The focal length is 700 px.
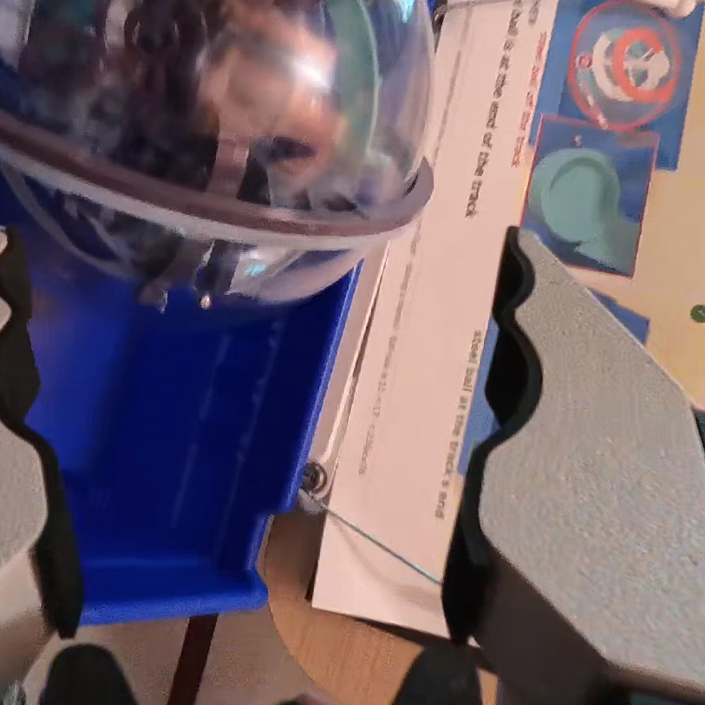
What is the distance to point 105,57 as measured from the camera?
140 millimetres

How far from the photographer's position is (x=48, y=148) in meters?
0.137

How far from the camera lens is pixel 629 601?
7.2cm

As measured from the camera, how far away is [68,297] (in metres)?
0.279

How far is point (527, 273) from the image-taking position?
0.117 m

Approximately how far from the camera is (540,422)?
0.089 metres

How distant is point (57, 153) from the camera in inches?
5.43
